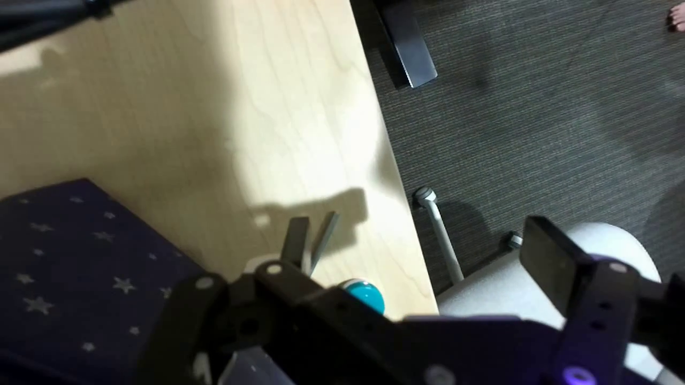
By my estimate, the surface at (125, 124) is 0.215 metres from the camera.
The depth of the surface at (251, 228) is 0.240 metres.
In this image, the depth of the surface at (316, 264) is roughly 0.252 metres.
The vector from the surface at (125, 124) to the surface at (251, 228) has a length of 0.090 metres.
Comparing how far the surface at (527, 90) and the surface at (595, 312) are from the camera, the nearer is the surface at (595, 312).
Comparing the surface at (13, 113) with the surface at (553, 128), the object at greater depth is the surface at (553, 128).
